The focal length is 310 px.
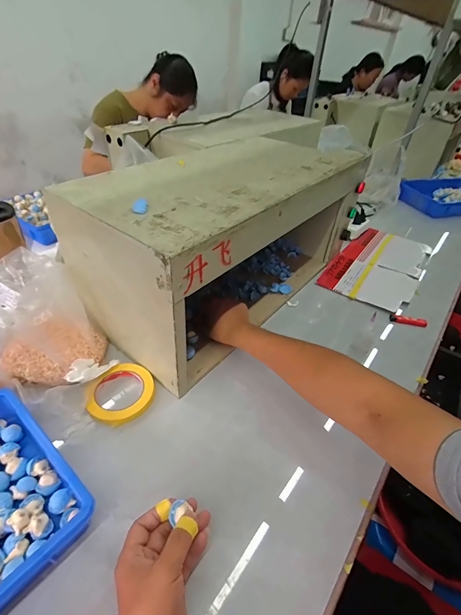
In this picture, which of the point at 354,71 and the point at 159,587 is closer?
the point at 159,587

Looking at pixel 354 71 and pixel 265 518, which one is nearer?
pixel 265 518

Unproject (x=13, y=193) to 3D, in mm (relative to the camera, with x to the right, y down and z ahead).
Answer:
(-1255, -657, 1810)

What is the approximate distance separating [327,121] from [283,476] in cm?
158.7

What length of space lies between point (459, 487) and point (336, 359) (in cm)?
20.5

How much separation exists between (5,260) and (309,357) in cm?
57.7

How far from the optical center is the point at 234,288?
0.74 metres

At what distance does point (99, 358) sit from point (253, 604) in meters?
0.41

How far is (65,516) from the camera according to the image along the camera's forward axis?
1.257 feet

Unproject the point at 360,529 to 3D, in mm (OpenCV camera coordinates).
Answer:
(170, 290, 409)

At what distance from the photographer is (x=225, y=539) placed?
386mm

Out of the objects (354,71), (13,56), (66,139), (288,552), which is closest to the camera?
(288,552)

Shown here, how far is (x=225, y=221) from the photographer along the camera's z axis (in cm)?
43.9

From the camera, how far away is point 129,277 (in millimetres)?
442

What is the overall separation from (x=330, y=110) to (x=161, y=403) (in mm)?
1518

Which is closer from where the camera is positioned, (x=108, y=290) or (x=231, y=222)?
(x=231, y=222)

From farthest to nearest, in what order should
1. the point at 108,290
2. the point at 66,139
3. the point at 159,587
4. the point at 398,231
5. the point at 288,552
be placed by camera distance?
the point at 66,139 > the point at 398,231 > the point at 108,290 > the point at 288,552 > the point at 159,587

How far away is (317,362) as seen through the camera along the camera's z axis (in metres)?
0.47

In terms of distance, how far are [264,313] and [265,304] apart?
0.116ft

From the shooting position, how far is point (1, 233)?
0.61 meters

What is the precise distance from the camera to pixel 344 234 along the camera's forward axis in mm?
853

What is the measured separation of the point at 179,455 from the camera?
18.38 inches

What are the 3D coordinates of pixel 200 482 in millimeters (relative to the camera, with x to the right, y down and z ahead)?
(-41, 245, 440)
